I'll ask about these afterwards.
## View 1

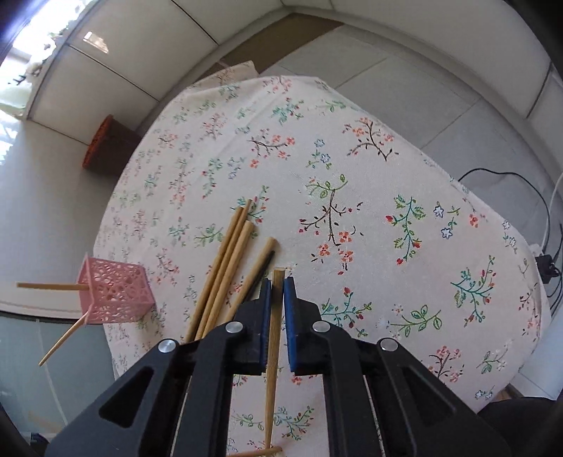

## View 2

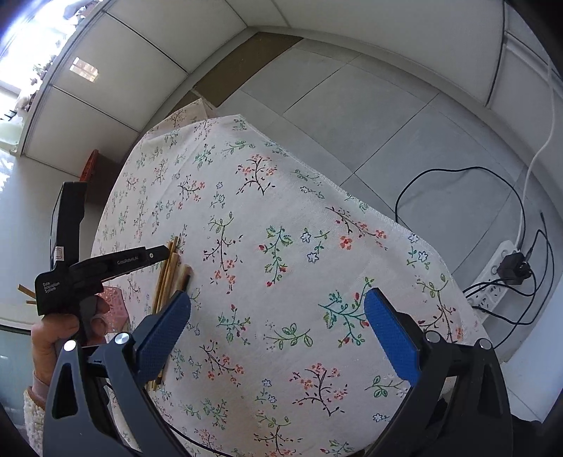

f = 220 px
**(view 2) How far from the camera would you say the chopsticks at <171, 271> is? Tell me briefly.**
The depth of the chopsticks at <171, 271> is 25 centimeters.

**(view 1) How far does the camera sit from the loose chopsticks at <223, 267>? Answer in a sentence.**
In camera coordinates, the loose chopsticks at <223, 267> have a depth of 21 centimeters.

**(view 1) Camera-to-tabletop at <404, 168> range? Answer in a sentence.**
The camera sees the tabletop at <404, 168> at a depth of 16 centimeters.

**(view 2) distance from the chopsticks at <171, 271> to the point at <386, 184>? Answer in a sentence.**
The Euclidean distance from the chopsticks at <171, 271> to the point at <386, 184> measures 43 centimeters.

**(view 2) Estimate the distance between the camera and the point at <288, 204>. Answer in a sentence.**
The distance from the camera to the point at <288, 204> is 20 centimeters.

